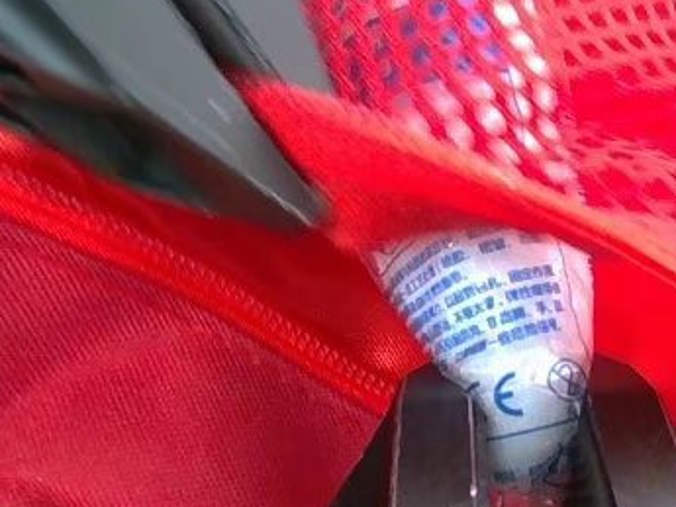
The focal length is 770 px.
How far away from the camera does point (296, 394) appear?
10.0 cm

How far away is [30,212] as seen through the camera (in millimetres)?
97

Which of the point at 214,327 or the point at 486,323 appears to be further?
the point at 214,327

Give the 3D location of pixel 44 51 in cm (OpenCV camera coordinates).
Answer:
(-2.3, -1.6, 6.6)

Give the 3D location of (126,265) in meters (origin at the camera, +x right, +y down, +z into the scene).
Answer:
(-0.026, 0.002, 0.099)

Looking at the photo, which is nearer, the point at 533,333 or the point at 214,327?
the point at 533,333

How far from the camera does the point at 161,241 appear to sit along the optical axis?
0.097 m

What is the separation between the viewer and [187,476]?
0.101 m

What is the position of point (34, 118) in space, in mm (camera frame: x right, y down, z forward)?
(-28, -12, 75)

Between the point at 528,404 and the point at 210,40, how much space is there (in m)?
0.046

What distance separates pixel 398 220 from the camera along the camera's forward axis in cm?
8.1

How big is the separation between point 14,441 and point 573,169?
78 mm

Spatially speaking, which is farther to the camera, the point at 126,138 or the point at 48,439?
the point at 48,439

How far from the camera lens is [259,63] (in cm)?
7.2

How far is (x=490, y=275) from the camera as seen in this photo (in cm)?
7.5

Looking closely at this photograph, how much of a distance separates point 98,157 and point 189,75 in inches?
0.51

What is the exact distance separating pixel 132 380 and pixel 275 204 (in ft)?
0.134

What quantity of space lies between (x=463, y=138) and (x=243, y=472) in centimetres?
5.3

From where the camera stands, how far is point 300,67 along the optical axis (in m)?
0.075

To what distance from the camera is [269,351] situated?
0.331 ft

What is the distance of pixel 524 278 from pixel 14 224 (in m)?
0.062
